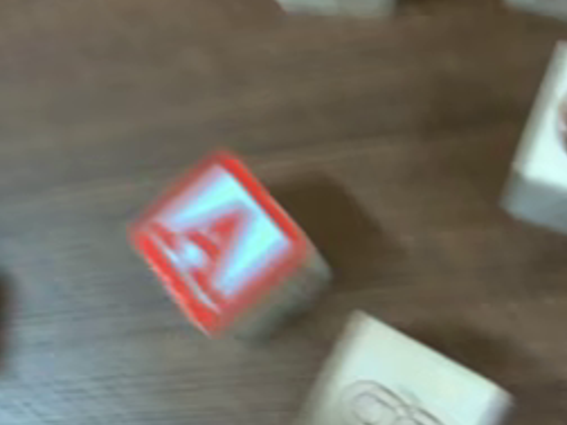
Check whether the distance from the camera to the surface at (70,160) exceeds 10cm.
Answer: Yes.
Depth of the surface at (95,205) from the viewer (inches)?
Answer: 7.9in.
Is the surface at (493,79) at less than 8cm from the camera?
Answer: No.
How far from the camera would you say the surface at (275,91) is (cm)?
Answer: 20.0cm.
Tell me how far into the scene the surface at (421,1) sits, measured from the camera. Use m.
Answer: 0.197m.
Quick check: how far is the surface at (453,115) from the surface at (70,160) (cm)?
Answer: 10.5cm.
